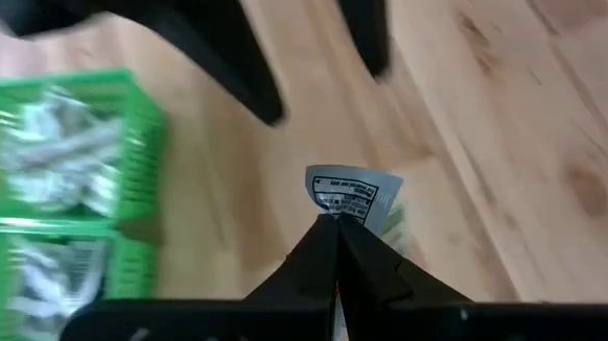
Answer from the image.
How far is the point at (x=164, y=169) located from the point at (x=0, y=264), in centimeters? Reply in plain English. Answer: Best guess: 15.2 cm.
Tell me how far into the scene the point at (x=189, y=275) sits, measured from the camera. I need it in centimeters. Reply in plain English. Answer: Close to 26.3 cm.
the depth at the point at (x=121, y=284), in centimeters? Reply in plain English. Answer: 22.5 cm from the camera.
Need the farther of the point at (x=423, y=172) and the point at (x=202, y=223) from the camera. Reply in plain English. Answer: The point at (x=202, y=223), it's more distant.
For this image, determine the depth of the point at (x=164, y=169). I need it in centimeters. Reply in plain English. Answer: It's 28.6 cm away.
Give me the depth of the point at (x=0, y=264). I need it in centimeters. Reply in plain English. Answer: 27.7 cm.
What is the distance between the camera and the point at (x=248, y=272), in centimeters? Reply in plain English. Answer: Around 25.2 cm.
